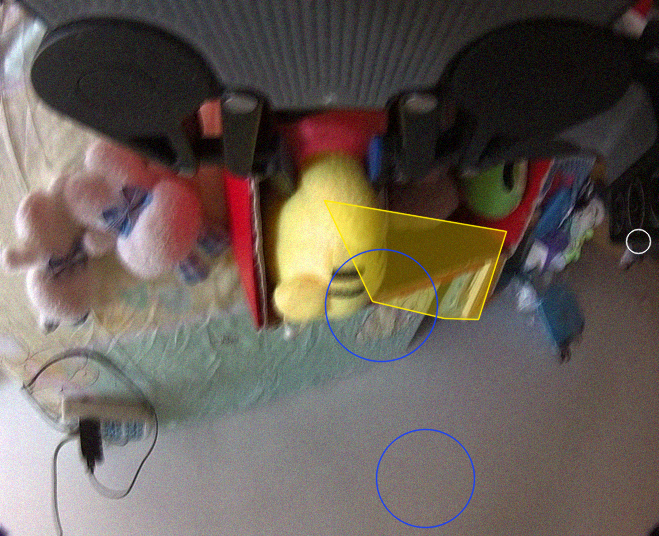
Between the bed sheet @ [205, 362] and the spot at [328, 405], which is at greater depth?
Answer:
Looks like the spot at [328, 405].
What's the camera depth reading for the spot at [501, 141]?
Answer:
70 mm.
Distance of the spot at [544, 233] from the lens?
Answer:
That's 680 mm.
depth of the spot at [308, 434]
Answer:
Maybe 535 mm.
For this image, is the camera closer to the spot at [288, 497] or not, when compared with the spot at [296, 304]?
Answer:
No.
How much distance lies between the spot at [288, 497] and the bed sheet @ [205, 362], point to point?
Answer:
They're about 294 mm apart.
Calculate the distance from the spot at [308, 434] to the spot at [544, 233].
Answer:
About 767 mm.
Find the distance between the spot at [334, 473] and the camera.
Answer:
I'd say 479 mm.
